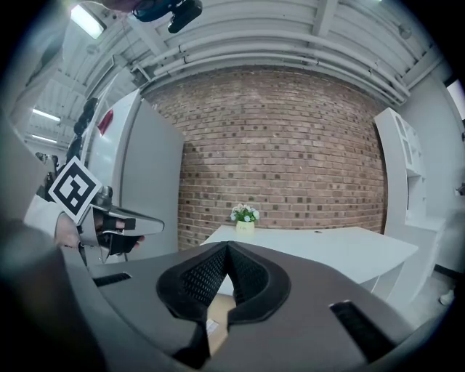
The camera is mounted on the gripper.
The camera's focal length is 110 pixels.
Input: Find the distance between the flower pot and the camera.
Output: 67.9 cm.
